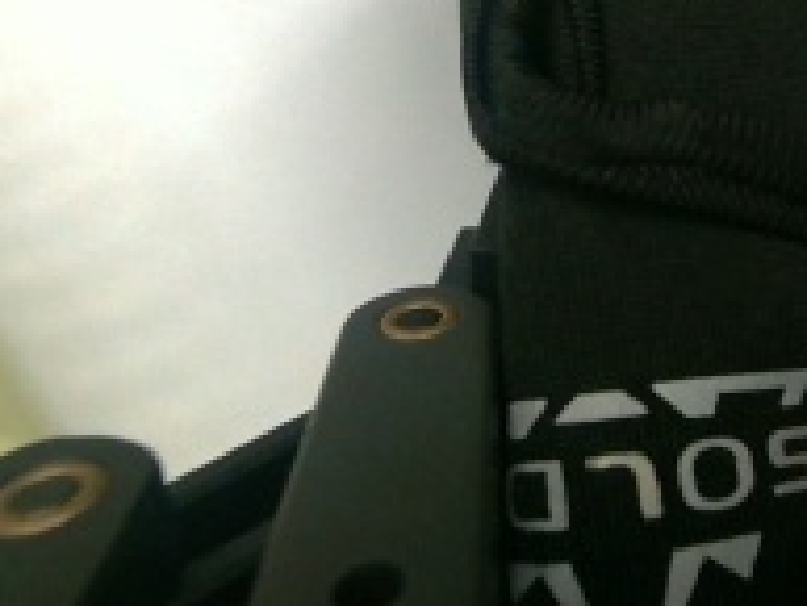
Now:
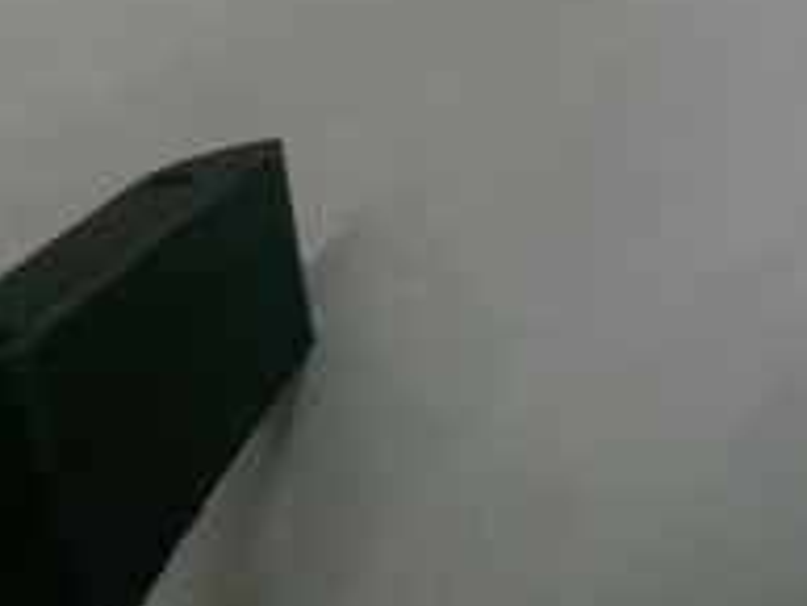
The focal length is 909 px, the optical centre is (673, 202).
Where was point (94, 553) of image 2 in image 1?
on the gripper
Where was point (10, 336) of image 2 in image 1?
on the gripper
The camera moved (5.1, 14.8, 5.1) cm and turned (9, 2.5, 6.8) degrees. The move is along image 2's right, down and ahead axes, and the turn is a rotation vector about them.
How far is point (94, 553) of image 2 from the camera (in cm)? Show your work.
Same point in image 1: it moves with the camera, so can't triangulate
Depth by eye ≈ 6.0 cm
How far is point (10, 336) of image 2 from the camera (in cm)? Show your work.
Same point in image 1: it moves with the camera, so can't triangulate
Depth by eye ≈ 5.6 cm
